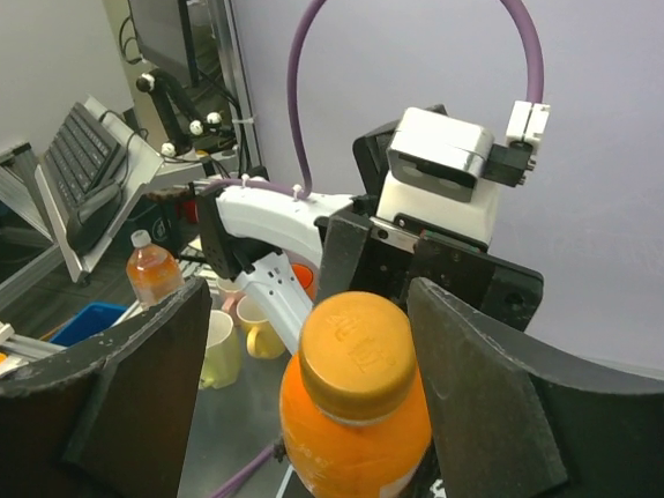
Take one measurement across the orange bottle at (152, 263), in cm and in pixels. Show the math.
Real size ~ 8.3 cm
Edges: (129, 275), (171, 254)
Size in the image = sqrt((171 - 129)**2 + (275 - 254)**2) = 47 px
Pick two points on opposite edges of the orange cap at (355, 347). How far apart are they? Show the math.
Real size ~ 4.1 cm
Edges: (348, 293), (365, 421)
Size in the image = sqrt((365 - 348)**2 + (421 - 293)**2) = 129 px
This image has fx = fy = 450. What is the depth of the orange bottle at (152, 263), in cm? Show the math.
Depth = focal length * real size / size in the image = 450 * 8.3 / 47 = 79.5 cm
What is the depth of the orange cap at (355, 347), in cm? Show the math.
Depth = focal length * real size / size in the image = 450 * 4.1 / 129 = 14.3 cm
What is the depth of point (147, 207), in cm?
229.1
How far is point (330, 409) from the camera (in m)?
0.145
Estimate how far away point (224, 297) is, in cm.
79.9
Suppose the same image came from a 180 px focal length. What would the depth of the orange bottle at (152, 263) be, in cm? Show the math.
Depth = focal length * real size / size in the image = 180 * 8.3 / 47 = 31.8 cm
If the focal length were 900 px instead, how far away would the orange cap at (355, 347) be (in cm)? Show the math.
Depth = focal length * real size / size in the image = 900 * 4.1 / 129 = 28.6 cm
